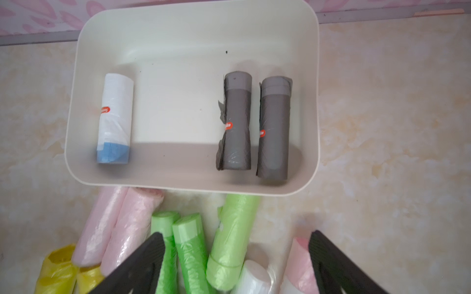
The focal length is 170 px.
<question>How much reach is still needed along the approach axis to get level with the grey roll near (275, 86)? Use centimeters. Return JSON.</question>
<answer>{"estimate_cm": 20.4}</answer>
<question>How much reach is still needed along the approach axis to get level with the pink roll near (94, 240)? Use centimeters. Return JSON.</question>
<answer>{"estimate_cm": 10.9}</answer>
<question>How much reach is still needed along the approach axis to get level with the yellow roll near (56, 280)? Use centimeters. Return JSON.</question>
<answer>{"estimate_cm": 8.2}</answer>
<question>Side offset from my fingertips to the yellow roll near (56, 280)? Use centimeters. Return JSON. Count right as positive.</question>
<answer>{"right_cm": -28.3}</answer>
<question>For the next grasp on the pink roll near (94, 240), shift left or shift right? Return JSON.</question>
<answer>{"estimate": "left"}</answer>
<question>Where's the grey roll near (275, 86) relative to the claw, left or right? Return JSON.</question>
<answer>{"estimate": "right"}</answer>
